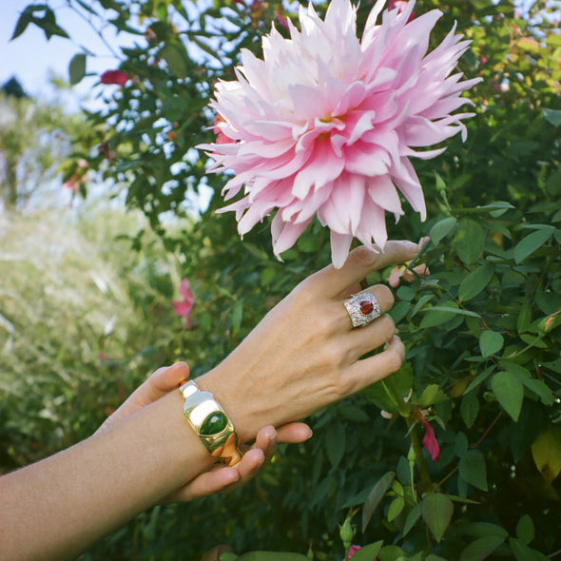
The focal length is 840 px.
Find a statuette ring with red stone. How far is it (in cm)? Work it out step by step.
Location: (362, 308)
Opposite edges: (354, 326), (370, 292)
Apparent size = √((370 - 354)² + (326 - 292)²) = 38 px
Real size ≈ 2.4 cm
Distance from the camera = focal length × real size / apparent size = 840 × 2.4 / 38 = 53.1 cm
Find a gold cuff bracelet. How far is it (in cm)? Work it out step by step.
Location: (210, 424)
Opposite edges: (184, 383), (236, 463)
Apparent size = √((236 - 184)² + (463 - 383)²) = 95 px
Real size ≈ 6.4 cm
Distance from the camera = focal length × real size / apparent size = 840 × 6.4 / 95 = 56.6 cm
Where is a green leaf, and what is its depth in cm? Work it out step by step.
Location: (377, 496)
Opposite edges: (362, 531), (390, 472)
Apparent size = √((390 - 362)² + (531 - 472)²) = 65 px
Real size ≈ 4.2 cm
Distance from the camera = focal length × real size / apparent size = 840 × 4.2 / 65 = 54.3 cm
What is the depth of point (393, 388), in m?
0.552
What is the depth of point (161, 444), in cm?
56.4
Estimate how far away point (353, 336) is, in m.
0.550
